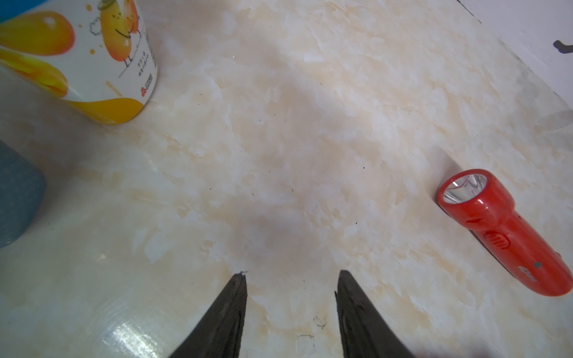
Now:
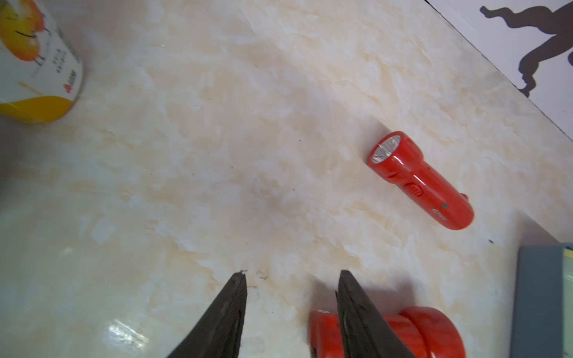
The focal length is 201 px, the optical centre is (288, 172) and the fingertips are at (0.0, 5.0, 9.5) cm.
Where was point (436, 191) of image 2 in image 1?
[526, 246]
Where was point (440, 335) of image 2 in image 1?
out of view
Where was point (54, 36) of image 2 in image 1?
[142, 38]
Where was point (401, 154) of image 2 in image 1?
[488, 199]
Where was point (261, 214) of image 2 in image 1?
[321, 247]
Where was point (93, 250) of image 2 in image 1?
[145, 267]
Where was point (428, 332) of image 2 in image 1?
out of view
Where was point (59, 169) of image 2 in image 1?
[122, 174]
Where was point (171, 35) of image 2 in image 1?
[241, 47]
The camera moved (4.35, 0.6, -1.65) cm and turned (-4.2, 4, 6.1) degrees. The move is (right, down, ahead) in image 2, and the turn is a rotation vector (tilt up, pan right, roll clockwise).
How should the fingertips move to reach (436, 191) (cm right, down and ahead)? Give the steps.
In image 1: (526, 246)
Lens distortion: small
Corrected for the turn = (526, 246) rotated by (4.2, -4, -6.1) degrees = (496, 203)
Parallax in x = 496 − 436 = 60 px
Pixels from centre = 496 − 288 = 208 px
Depth = (focal length × move right − pixels from centre × move ahead) ÷ parallax = (201 × 4.35 − 208 × (-1.65)) ÷ 60 = (874.35 − (-343.2)) ÷ 60 = 1217.55 ÷ 60 = 20.3 cm
Right of the camera = (x − centre x) × depth ÷ focal length = (436 − 288) × 20.3 ÷ 201 = 14.9 cm
Down from the camera = (y − centre y) × depth ÷ focal length = (191 − 172) × 20.3 ÷ 201 = 1.9 cm
From the fingertips = (right, down, depth) − fingertips = (14.9, 1.9, 20.3) − (0.0, 5.0, 9.5) = (14.9, -3.1, 10.8) cm
Would the fingertips close on that exact spot? no
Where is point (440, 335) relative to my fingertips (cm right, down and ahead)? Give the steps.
In image 1: out of view, so can't triangulate
Depth by eye ≈ 15.6 cm
Right of the camera ≈ 11.9 cm
Down from the camera ≈ 11.9 cm
From the fingertips = (right, down, depth) − fingertips = (11.9, 11.9, 15.6) − (0.0, 5.0, 9.5) = (11.9, 6.9, 6.1) cm
Would the fingertips close on that exact spot? no
